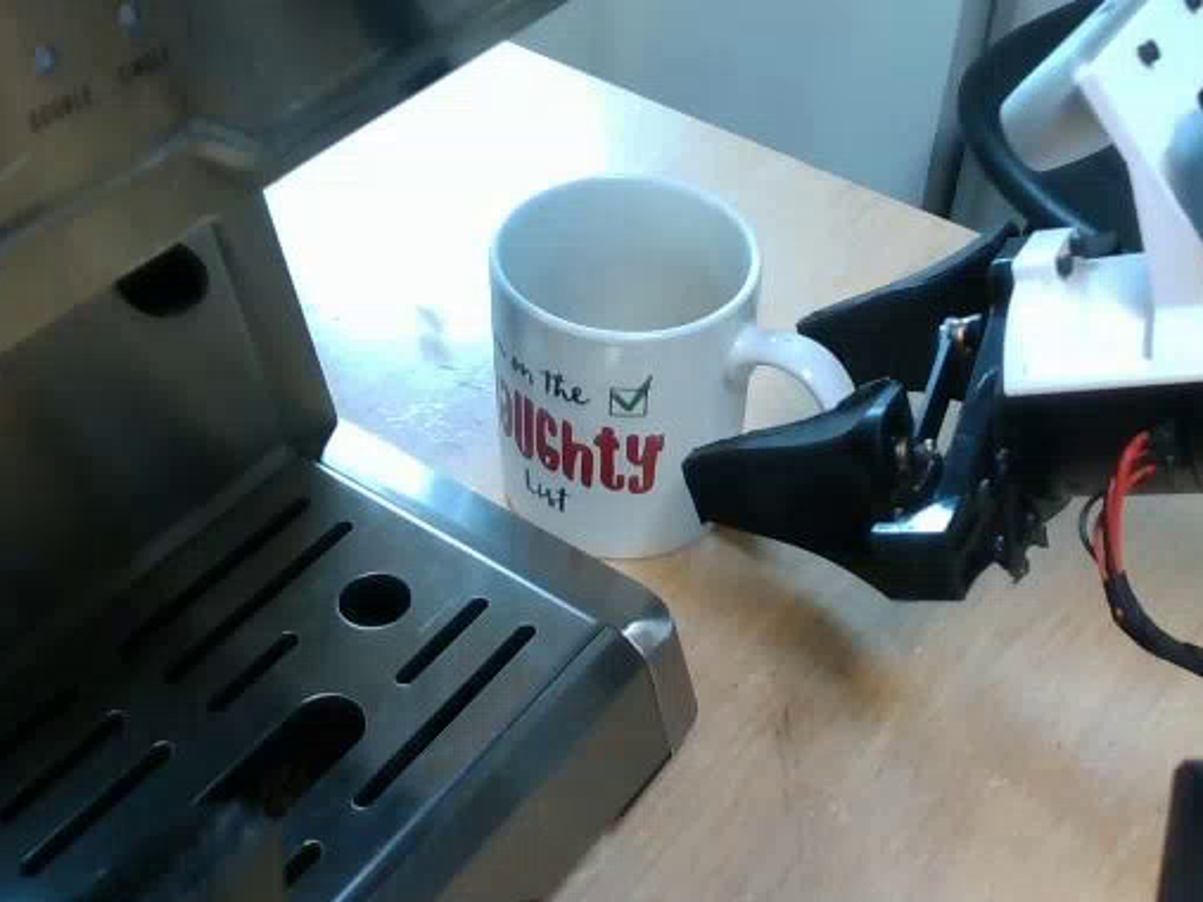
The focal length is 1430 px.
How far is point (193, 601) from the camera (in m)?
0.37
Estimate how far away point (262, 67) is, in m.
0.20
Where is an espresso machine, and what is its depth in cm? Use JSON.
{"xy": [69, 416], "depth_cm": 33.7}
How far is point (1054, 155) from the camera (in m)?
0.34
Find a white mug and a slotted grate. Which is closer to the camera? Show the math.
White mug: pixel (615, 357), depth ≈ 40.1 cm
Slotted grate: pixel (259, 699), depth ≈ 35.3 cm
Comparison: 35.3 < 40.1
Closer: slotted grate
